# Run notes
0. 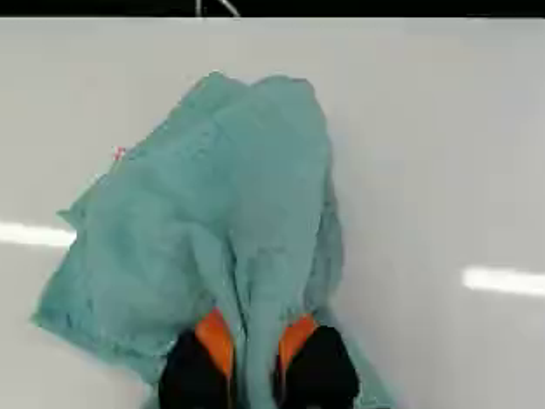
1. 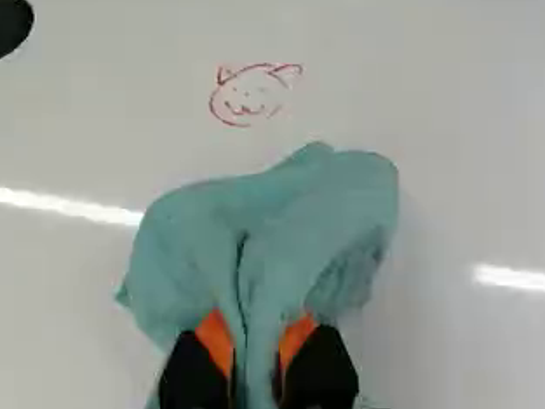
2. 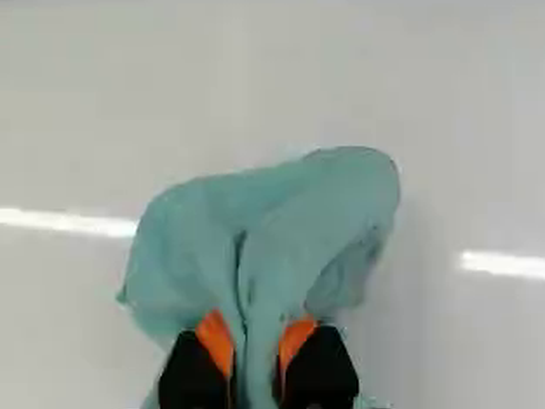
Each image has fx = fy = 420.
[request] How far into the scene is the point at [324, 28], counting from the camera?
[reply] around 15.2 inches
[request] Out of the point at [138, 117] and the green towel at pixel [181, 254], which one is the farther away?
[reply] the point at [138, 117]
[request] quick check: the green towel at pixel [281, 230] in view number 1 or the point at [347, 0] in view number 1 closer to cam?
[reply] the green towel at pixel [281, 230] in view number 1
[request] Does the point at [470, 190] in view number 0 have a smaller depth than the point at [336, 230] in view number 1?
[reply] no
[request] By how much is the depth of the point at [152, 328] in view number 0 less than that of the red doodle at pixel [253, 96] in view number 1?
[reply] 7.0 inches
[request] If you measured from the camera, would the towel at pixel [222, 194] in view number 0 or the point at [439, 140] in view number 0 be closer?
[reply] the towel at pixel [222, 194] in view number 0
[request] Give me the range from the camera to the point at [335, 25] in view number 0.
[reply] around 12.3 inches
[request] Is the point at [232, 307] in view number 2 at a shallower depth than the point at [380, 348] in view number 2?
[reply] yes
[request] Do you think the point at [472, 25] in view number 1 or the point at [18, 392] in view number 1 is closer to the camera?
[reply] the point at [18, 392] in view number 1
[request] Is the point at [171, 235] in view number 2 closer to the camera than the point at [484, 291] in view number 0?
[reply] yes
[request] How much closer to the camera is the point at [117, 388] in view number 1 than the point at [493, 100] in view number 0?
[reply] 1.5 inches
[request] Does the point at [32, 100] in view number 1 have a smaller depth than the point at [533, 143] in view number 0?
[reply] no
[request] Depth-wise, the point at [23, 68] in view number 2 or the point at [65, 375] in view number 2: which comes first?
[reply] the point at [65, 375] in view number 2
